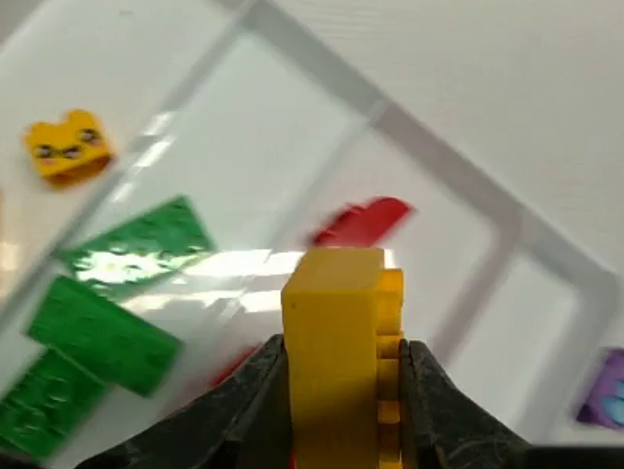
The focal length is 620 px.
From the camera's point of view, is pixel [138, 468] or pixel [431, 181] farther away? Pixel [431, 181], by depth.
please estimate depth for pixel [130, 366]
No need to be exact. It's roughly 28 centimetres from the lens.
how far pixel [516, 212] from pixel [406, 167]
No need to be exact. Estimated: 7 centimetres.
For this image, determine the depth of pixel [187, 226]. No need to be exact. I'd estimate 31 centimetres.
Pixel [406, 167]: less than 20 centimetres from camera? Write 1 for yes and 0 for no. 0
